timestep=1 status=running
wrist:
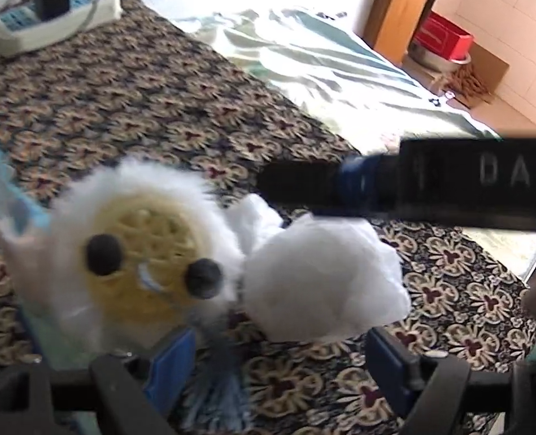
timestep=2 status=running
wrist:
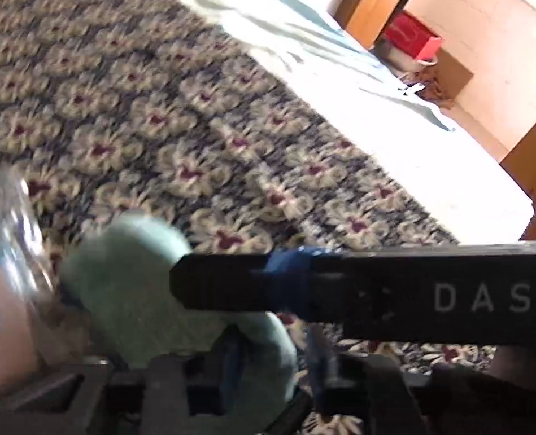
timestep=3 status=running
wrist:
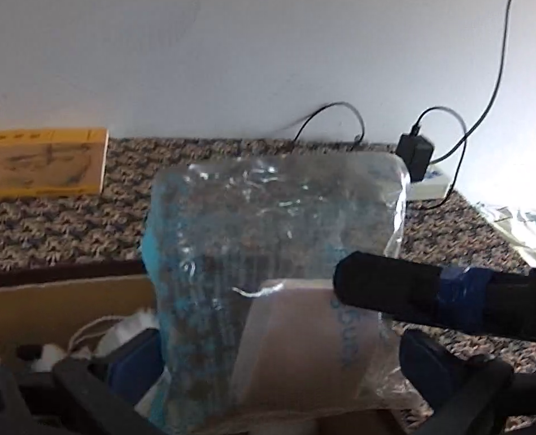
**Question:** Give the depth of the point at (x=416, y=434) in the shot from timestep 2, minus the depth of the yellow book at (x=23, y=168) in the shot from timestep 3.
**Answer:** -43.5cm

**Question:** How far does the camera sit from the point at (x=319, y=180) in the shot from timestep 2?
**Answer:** around 28.6cm

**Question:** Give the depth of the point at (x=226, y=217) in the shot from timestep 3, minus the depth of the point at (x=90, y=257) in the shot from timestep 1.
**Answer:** -3.9cm

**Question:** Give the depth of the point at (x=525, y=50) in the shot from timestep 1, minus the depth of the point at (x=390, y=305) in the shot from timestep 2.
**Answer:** 192.2cm

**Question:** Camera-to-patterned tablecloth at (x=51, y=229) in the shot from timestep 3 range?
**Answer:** around 42.7cm

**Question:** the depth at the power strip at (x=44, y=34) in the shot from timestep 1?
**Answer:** around 41.6cm

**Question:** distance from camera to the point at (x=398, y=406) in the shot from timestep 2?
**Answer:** around 7.3cm

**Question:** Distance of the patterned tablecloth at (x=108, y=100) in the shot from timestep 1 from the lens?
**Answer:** around 37.9cm

